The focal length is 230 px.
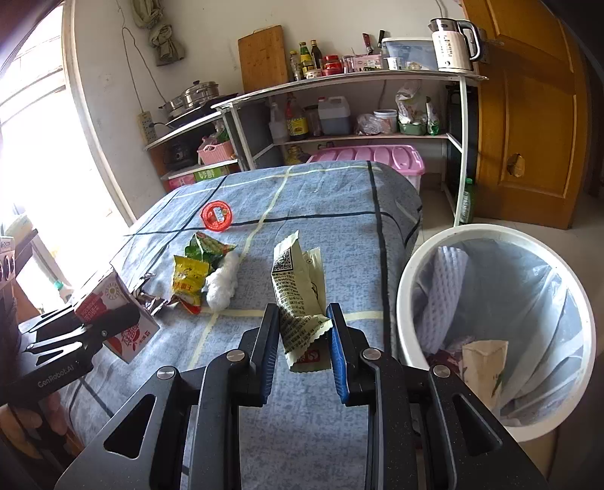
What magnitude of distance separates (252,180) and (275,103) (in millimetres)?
935

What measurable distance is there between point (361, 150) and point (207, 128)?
0.873 m

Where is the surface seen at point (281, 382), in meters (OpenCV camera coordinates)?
(-0.013, 0.093, 0.149)

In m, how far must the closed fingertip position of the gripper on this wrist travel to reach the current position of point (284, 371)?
0.058

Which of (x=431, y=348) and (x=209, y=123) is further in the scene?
(x=209, y=123)

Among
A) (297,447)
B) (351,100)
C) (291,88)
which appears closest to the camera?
(297,447)

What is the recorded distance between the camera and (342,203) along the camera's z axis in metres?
0.315

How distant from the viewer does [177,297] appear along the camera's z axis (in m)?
0.228

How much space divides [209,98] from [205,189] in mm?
947

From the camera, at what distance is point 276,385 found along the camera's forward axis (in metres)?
0.148

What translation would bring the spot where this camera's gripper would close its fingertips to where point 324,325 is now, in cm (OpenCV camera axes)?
(1.0, -0.3, -2.5)

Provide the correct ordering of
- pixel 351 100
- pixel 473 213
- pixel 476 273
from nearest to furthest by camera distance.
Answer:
pixel 476 273
pixel 473 213
pixel 351 100

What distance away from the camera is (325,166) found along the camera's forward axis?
43.1 cm

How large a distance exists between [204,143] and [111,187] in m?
0.678

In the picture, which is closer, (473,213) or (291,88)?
(291,88)

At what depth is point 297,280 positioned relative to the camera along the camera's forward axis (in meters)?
0.131

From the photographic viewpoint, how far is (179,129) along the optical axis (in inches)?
38.93

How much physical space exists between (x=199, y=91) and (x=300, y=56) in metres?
0.591

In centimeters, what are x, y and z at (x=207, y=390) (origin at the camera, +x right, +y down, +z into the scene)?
(-2.9, 4.2, 5.9)

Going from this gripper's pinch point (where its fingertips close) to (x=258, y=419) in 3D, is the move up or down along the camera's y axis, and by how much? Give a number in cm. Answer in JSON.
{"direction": "down", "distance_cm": 7.8}

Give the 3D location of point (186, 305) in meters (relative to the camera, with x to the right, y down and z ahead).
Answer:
(-0.120, 0.055, 0.220)

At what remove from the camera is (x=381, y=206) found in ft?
0.973

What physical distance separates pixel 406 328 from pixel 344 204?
0.660 feet

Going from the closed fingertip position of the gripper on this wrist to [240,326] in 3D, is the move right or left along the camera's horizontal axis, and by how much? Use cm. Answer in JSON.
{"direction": "left", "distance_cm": 5.5}

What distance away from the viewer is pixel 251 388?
0.217 ft

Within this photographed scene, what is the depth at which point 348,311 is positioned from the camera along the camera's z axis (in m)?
0.186
